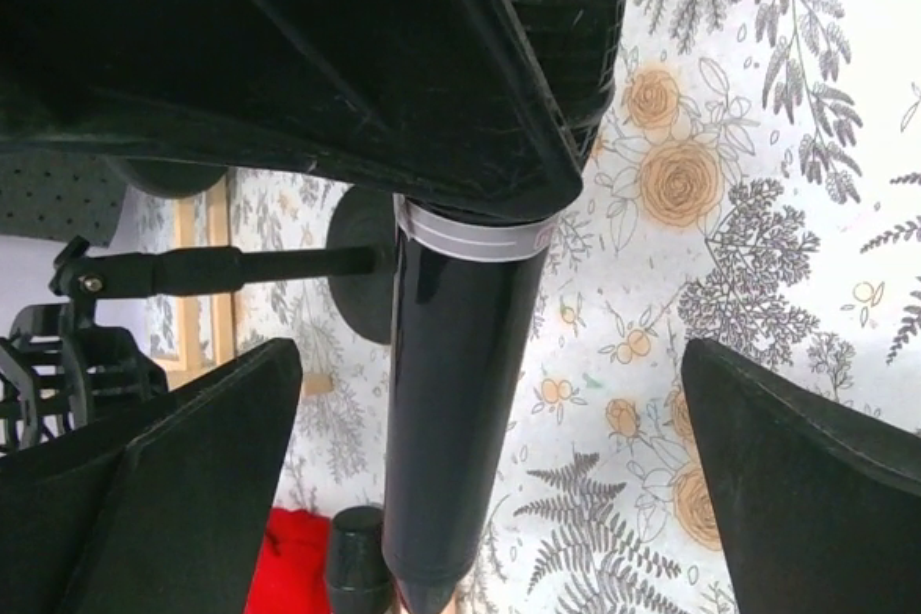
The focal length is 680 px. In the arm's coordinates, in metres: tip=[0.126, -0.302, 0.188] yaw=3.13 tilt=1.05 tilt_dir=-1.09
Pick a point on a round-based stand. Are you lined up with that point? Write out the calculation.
Round-based stand: at (361, 226)
Spot straight below the gripper: (495, 346)
Gap right in the picture ≈ -0.242 m
Gap up in the picture ≈ 0.040 m
Picture right, in the arm's axes = (cos(yaw), sin(yaw)) = (cos(3.13), sin(3.13)) = (-1.000, 0.012)
Picture up, in the arm's axes = (-sin(yaw), cos(yaw)) = (-0.012, -1.000)
Move = gap right × picture right + gap up × picture up = -0.242 × (-1.000, 0.012) + 0.040 × (-0.012, -1.000) = (0.242, -0.043) m
Goal = tip + move = (0.126, -0.302) + (0.242, -0.043) = (0.368, -0.345) m
Distance to move = √(0.242² + (-0.043)²) = 0.246 m
Lined up (within 0.02 m)? 0.246 ≥ 0.02, so no
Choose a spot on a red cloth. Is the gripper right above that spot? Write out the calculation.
Red cloth: at (287, 595)
Spot straight below the gripper: (495, 346)
Gap right in the picture ≈ -0.318 m
Gap up in the picture ≈ -0.214 m
Picture right, in the arm's axes = (cos(yaw), sin(yaw)) = (cos(3.13), sin(3.13)) = (-1.000, 0.012)
Picture up, in the arm's axes = (-sin(yaw), cos(yaw)) = (-0.012, -1.000)
Move = gap right × picture right + gap up × picture up = -0.318 × (-1.000, 0.012) + (-0.214) × (-0.012, -1.000) = (0.321, 0.210) m
Goal = tip + move = (0.126, -0.302) + (0.321, 0.210) = (0.447, -0.092) m
Distance to move = √(0.321² + 0.210²) = 0.384 m
Lined up (within 0.02 m)? 0.384 ≥ 0.02, so no
